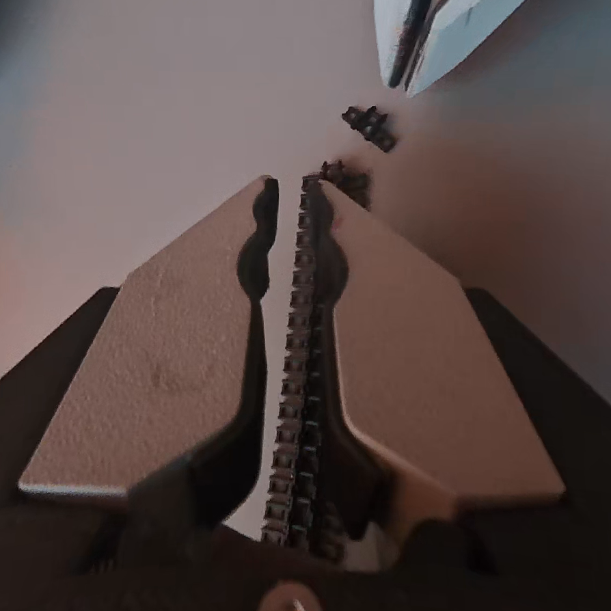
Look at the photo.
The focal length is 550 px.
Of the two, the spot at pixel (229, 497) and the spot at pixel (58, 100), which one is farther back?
The spot at pixel (58, 100).
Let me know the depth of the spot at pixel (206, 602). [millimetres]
55 millimetres.
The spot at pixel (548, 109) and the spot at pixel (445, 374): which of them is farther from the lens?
The spot at pixel (548, 109).
